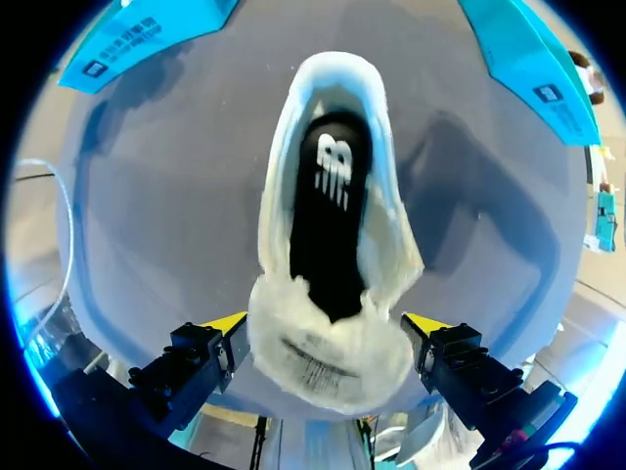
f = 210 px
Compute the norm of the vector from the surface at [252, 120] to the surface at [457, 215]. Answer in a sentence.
That's roughly 254 mm.
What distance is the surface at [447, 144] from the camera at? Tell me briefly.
Looks like 193 mm.
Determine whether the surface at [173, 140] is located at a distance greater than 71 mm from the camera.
yes
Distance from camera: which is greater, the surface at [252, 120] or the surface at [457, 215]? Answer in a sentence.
It's the surface at [457, 215].
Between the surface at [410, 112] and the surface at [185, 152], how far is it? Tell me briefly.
~256 mm
